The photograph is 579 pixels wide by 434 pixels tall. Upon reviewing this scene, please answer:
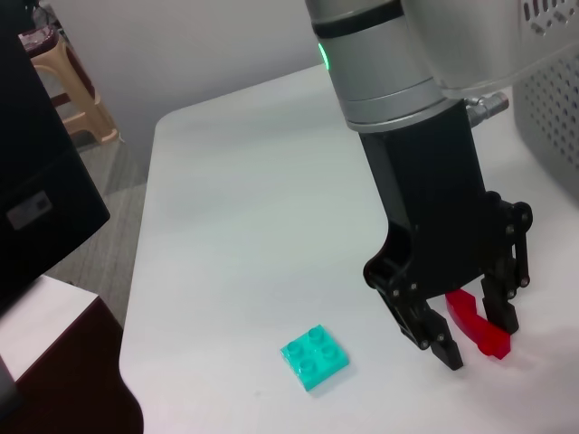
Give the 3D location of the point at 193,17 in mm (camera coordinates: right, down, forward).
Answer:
(-118, -234, 637)

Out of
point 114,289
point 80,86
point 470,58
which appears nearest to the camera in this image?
point 470,58

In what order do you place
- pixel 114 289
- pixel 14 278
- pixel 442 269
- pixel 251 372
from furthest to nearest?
pixel 114 289 > pixel 14 278 > pixel 251 372 > pixel 442 269

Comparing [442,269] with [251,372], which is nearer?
[442,269]

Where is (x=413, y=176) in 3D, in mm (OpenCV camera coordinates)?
(50, -18, 233)

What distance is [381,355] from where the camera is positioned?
12.99 inches

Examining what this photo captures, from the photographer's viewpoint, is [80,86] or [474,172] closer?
[474,172]

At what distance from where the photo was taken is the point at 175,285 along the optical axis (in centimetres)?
43.1

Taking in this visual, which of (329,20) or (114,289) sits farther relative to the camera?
(114,289)

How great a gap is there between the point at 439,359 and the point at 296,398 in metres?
0.086

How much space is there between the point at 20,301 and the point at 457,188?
752mm

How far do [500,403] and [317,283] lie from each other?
14.6cm

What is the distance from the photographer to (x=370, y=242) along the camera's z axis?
1.332 ft

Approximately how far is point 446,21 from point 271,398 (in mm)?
232

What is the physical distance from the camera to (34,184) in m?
0.649

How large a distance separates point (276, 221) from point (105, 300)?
1321 mm

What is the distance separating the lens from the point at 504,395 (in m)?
0.291

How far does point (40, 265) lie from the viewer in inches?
27.62

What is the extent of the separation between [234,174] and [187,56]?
21.6cm

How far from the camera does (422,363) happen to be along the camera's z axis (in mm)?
318

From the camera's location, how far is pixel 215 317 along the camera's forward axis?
0.392m

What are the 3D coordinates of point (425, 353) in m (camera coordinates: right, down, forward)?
(0.076, 0.079, 0.323)

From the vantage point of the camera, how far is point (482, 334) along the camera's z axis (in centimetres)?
30.9
